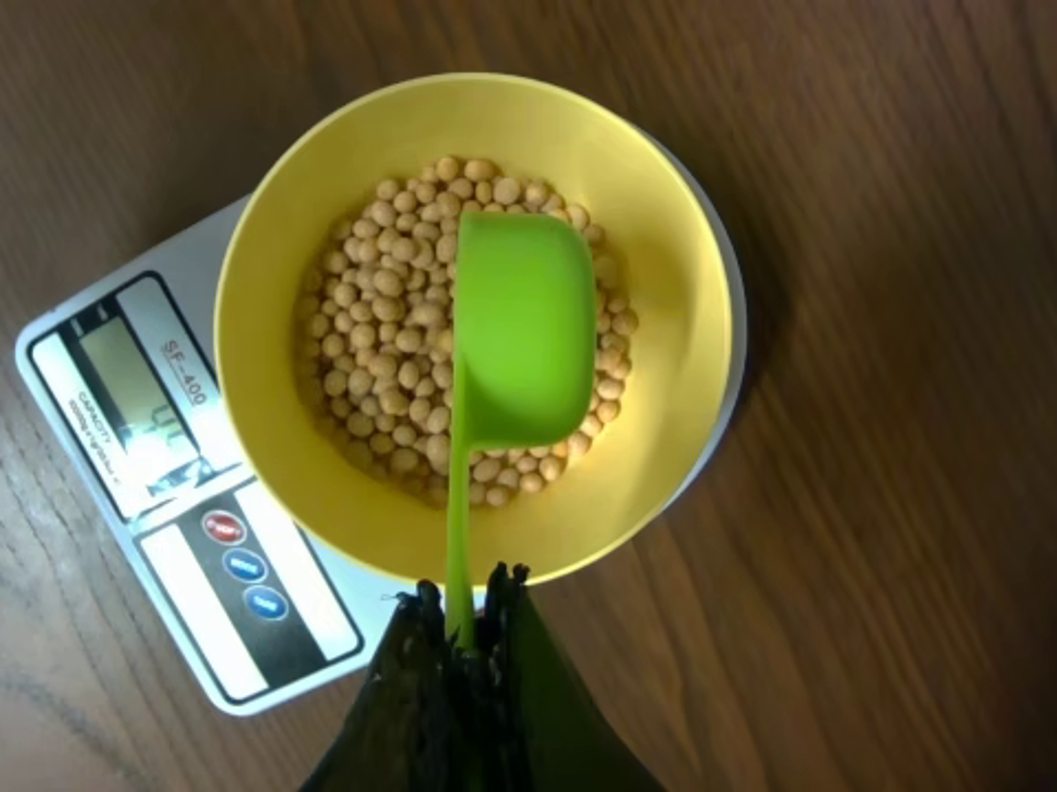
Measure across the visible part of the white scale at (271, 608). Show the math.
Real size ≈ 15.1 cm
Edge pixels: (124, 266), (312, 688)
Size in pixels = sqrt((312 - 124)^2 + (688 - 266)^2) = 462 px
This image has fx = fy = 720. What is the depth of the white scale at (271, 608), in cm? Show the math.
Depth = focal length * real size / size in pixels = 720 * 15.1 / 462 = 23.5 cm
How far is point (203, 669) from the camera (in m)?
0.243
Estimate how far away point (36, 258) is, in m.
0.245
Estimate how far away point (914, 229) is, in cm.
24.1
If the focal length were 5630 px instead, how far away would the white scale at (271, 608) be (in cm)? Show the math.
Depth = focal length * real size / size in pixels = 5630 * 15.1 / 462 = 184.0 cm
